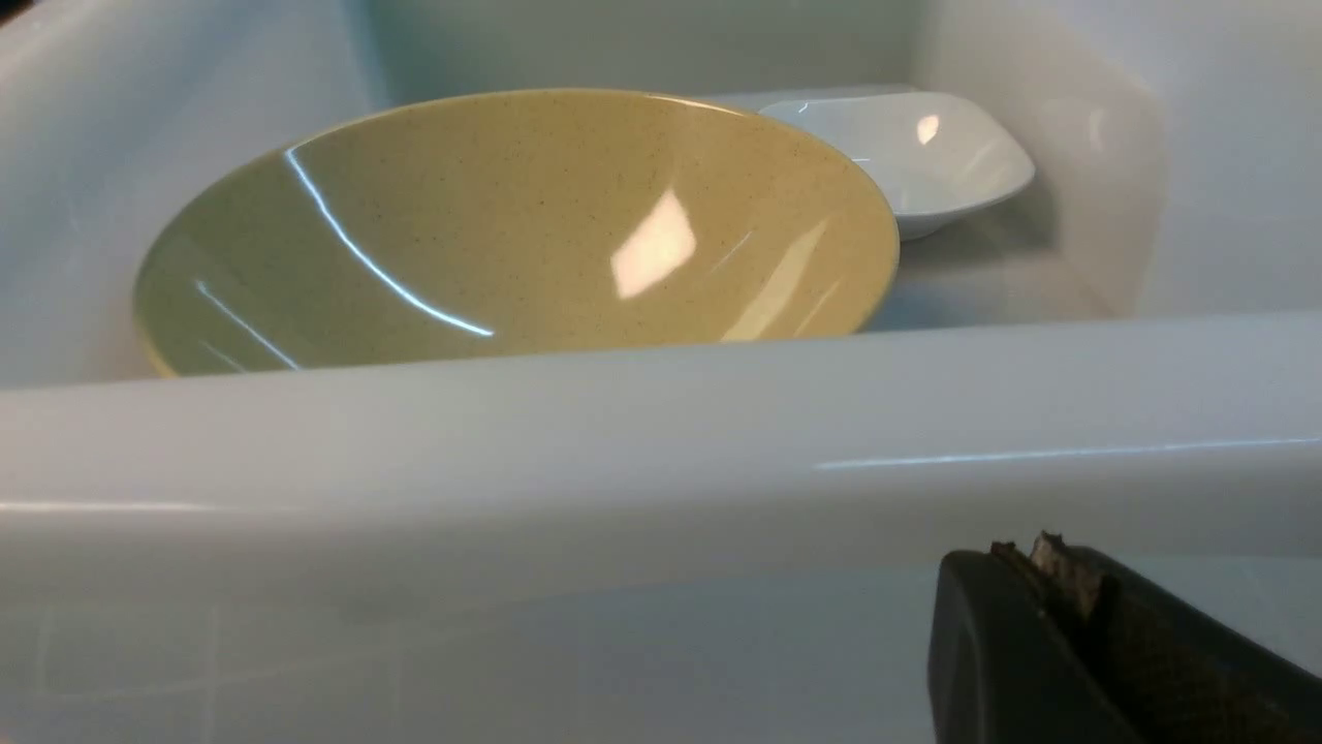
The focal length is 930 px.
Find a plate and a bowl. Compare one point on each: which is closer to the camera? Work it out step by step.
Plate: at (908, 154), depth ≈ 49.9 cm
Bowl: at (515, 238), depth ≈ 38.5 cm
Comparison: 38.5 < 49.9
Answer: bowl
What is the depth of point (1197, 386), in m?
0.14
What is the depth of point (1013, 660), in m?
0.09
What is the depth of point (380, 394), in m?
0.14
